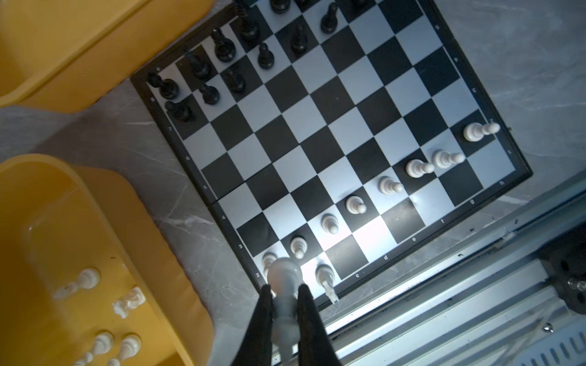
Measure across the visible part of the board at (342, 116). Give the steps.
Real size ≈ 28.0 cm
Edge pixels: (204, 200), (459, 47)
Size in the image = √((459 − 204)² + (200 − 47)²) = 297 px
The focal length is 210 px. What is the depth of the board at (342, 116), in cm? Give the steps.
Depth = focal length × real size / size in the image = 210 × 28.0 / 297 = 19.8 cm
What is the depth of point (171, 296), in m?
0.178
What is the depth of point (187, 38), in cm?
20.0
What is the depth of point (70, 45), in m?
0.153
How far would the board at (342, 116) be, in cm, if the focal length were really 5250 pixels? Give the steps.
Depth = focal length × real size / size in the image = 5250 × 28.0 / 297 = 494.9 cm
